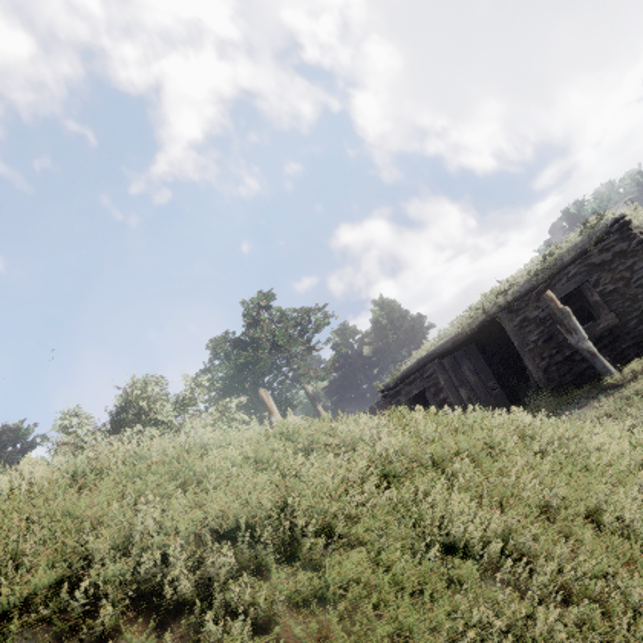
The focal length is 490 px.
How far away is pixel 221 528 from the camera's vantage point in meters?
2.49

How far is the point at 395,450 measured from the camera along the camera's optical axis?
11.5ft

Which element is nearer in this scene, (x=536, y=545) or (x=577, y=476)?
(x=536, y=545)

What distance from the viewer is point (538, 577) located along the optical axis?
97.1 inches

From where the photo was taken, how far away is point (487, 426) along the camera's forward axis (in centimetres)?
422

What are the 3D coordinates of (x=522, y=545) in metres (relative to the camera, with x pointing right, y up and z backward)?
(1.18, -1.33, -2.78)

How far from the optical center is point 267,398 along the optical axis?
1580 centimetres

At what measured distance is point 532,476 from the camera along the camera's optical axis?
3416mm

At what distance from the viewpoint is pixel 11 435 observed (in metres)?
32.9

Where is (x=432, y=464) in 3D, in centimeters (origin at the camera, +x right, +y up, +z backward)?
(79, -104, -344)

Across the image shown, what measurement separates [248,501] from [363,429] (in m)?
1.29

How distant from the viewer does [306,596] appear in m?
2.26

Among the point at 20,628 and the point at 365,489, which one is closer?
the point at 20,628

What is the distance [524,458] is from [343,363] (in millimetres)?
50627

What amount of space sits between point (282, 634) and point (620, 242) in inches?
439

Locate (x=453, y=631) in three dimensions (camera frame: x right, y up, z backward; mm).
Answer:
(603, -1419, -2135)

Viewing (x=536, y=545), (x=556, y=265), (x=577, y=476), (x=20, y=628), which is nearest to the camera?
(x=20, y=628)

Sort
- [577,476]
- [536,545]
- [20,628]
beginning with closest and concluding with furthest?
[20,628]
[536,545]
[577,476]

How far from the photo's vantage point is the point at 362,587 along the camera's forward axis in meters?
2.33

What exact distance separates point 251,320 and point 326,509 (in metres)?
32.1

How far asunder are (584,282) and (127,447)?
10719 millimetres

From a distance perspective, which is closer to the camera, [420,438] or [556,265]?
[420,438]

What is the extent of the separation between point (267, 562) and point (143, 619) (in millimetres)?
607
